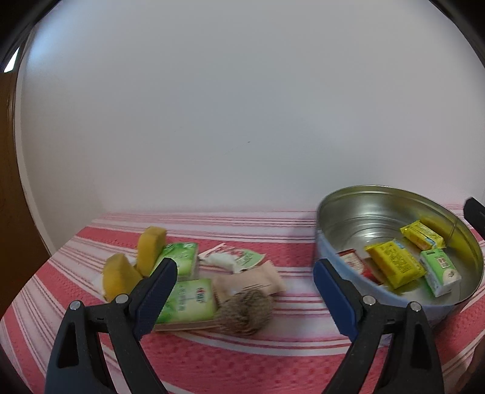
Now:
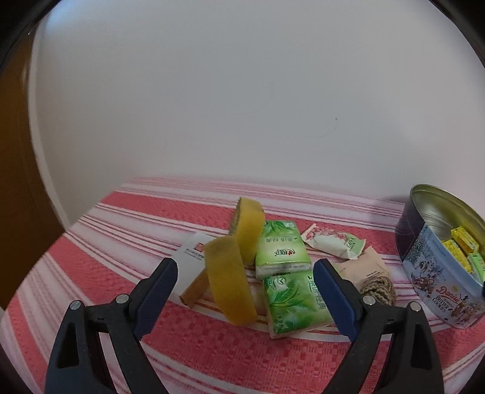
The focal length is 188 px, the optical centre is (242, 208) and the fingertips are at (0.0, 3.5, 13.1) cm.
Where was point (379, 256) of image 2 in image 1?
[277, 269]
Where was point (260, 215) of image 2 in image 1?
[155, 239]
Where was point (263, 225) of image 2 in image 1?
[163, 247]
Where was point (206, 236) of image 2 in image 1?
[134, 258]
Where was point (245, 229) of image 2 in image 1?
[143, 249]
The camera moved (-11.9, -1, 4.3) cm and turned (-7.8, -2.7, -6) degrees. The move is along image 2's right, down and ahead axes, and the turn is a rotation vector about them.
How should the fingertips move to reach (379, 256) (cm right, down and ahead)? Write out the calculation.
Match in image 1: (277, 269)
Lens distortion: too large to triangulate
Estimated depth ≈ 17.2 cm
Right of the camera ≈ 16.1 cm
Down from the camera ≈ 5.6 cm
Offset = (right, down, depth) - fingertips = (16.1, 5.6, 17.2) - (0.0, 3.5, 13.1) = (16.1, 2.1, 4.1) cm
If I closed now, would that point be between the fingertips? no
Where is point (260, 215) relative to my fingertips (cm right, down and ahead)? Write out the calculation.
Match in image 1: (155, 239)
Lens distortion: too large to triangulate
Estimated depth ≈ 17.5 cm
Right of the camera = (x - centre x) × depth / focal length = (260 - 242) × 17.5 / 188 = 1.7 cm
Down from the camera = (y - centre y) × depth / focal length = (215 - 208) × 17.5 / 188 = 0.7 cm
Offset = (right, down, depth) - fingertips = (1.7, 0.7, 17.5) - (0.0, 3.5, 13.1) = (1.7, -2.8, 4.4) cm
If I closed now, would that point be between the fingertips? no
